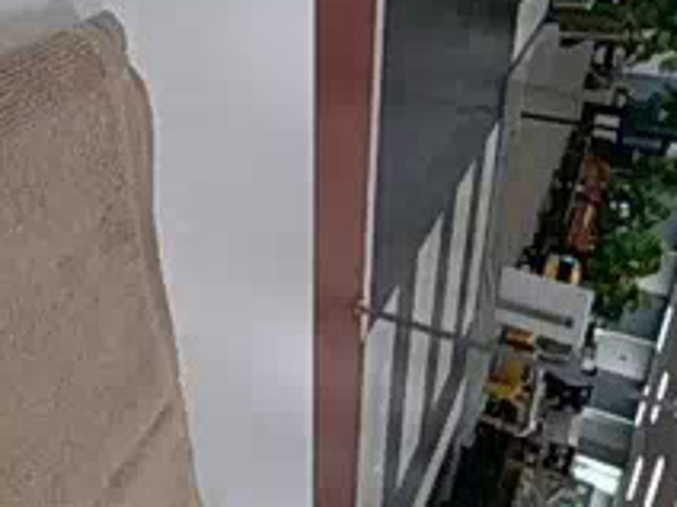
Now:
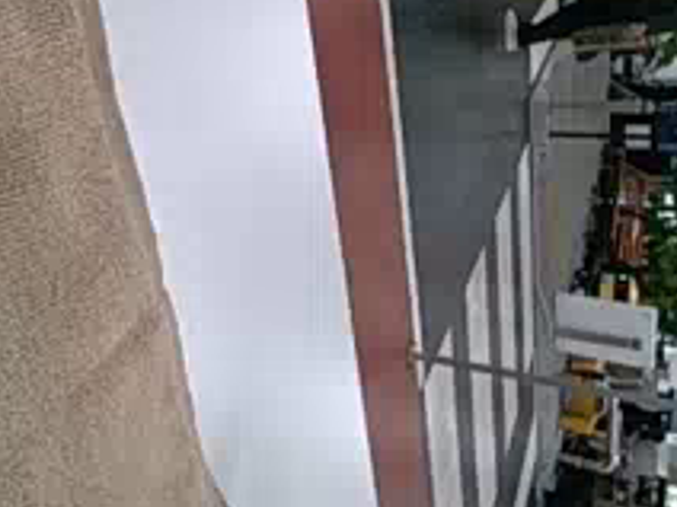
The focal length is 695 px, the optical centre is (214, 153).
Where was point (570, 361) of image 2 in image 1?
[505, 332]
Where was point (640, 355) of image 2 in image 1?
[571, 333]
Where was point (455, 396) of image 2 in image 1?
[393, 351]
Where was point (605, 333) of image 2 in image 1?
[541, 309]
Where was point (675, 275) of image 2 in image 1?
[617, 263]
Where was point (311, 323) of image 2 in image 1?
[282, 261]
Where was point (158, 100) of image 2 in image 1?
[187, 60]
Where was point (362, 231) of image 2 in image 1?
[329, 185]
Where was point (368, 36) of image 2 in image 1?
out of view
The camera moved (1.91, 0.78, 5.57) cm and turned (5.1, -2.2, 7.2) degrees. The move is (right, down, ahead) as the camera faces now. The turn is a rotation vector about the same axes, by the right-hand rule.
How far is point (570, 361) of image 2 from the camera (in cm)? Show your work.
Match in image 1: (505, 332)
Lens distortion: small
Without the rotation = (505, 332) rotated by (-5.1, 2.2, -7.2) degrees = (570, 362)
Parallax in y = 362 − 361 = 1 px, too small to triangulate
Depth ≈ 737.6 cm
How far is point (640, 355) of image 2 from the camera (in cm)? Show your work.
Match in image 1: (571, 333)
Lens distortion: small
Without the rotation = (571, 333) rotated by (-5.1, 2.2, -7.2) degrees = (640, 355)
Parallax in x = 640 − 640 = 0 px, too small to triangulate
Depth ≈ 641.6 cm
